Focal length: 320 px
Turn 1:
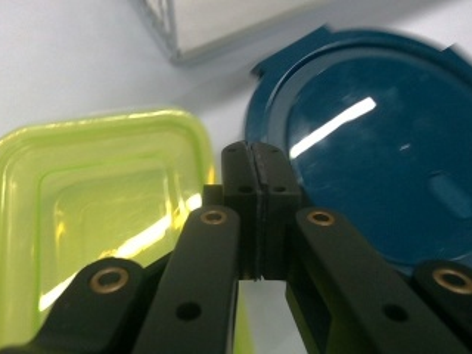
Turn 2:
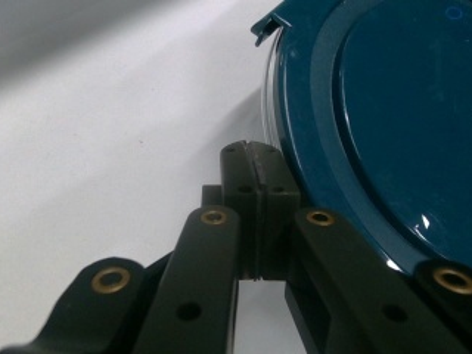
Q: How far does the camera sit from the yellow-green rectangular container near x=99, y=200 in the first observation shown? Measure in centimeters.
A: 19.6cm
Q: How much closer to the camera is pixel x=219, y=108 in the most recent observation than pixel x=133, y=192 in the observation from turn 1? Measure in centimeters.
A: 3.3cm
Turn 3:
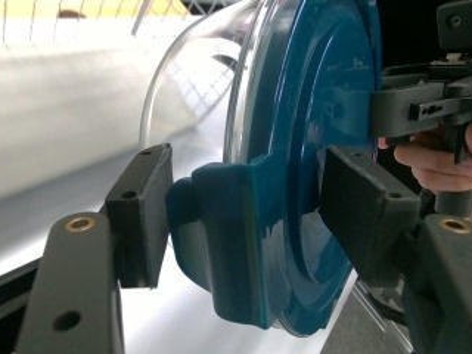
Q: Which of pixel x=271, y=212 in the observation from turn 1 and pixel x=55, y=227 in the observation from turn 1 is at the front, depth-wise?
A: Pixel x=271, y=212 in the observation from turn 1
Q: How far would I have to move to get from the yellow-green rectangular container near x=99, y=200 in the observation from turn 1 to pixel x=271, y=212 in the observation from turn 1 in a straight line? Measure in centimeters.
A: 14.5cm
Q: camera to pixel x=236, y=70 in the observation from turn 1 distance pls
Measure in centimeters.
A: 24.2cm
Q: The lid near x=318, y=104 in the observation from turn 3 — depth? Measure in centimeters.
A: 11.1cm
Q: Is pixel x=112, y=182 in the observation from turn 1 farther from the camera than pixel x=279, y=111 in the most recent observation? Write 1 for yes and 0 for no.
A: 1
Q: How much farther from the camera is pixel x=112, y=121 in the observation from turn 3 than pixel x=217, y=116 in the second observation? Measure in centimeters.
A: 17.5cm
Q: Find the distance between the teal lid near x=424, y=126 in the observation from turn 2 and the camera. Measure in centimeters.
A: 12.6cm
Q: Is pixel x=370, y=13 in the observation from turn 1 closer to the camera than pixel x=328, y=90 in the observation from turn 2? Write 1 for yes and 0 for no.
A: 0
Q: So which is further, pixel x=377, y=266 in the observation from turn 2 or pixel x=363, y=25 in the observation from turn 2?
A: Pixel x=363, y=25 in the observation from turn 2
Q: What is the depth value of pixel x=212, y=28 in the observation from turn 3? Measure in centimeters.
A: 14.1cm
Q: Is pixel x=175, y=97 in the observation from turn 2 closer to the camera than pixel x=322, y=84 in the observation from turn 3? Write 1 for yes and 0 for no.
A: 0
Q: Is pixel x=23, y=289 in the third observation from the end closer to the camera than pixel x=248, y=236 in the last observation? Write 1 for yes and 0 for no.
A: 0
